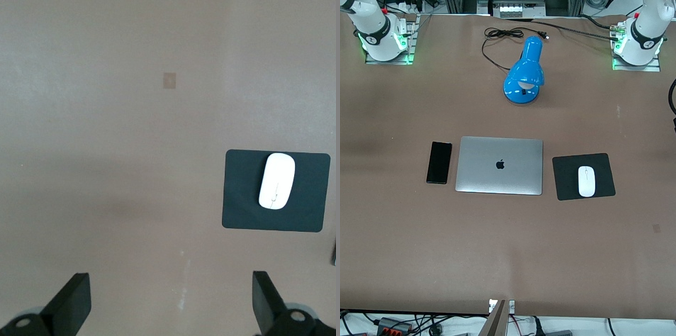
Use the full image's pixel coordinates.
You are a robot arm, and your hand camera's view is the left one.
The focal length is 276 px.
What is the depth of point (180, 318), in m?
0.605
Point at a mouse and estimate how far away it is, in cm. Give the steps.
Pixel: (276, 181)
Edge pixels: (271, 208), (283, 153)
Span in the image = sqrt((283 - 271)^2 + (208 - 153)^2) = 56 px
Real span: about 11.1 cm
Distance = focal length * real span / span in the image = 276 * 11.1 / 56 = 54.7 cm
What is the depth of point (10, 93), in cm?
53.9
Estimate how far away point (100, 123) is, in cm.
54.4
